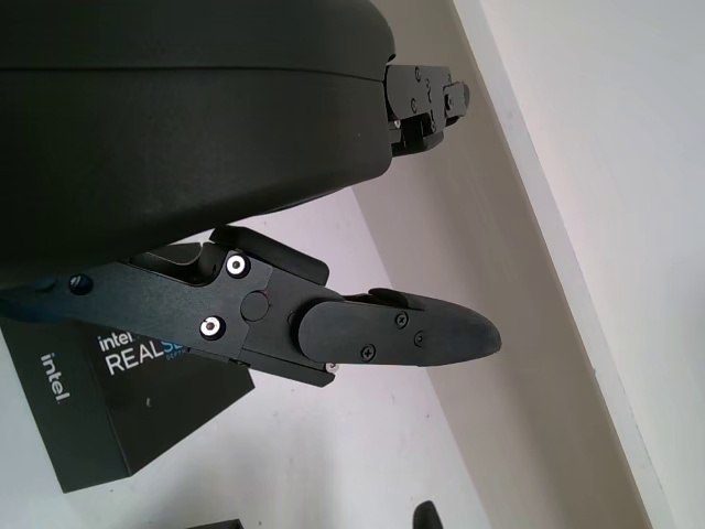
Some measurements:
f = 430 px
If you measured straight from pixel (93, 410) to pixel (53, 339) with a ruler, what would you get?
Approx. 1.4 inches.
How far into the scene is pixel (53, 339), counting from the camera?
Approx. 7.5 inches.
Is pixel (93, 410) less than 20 inches from the camera?
Yes.
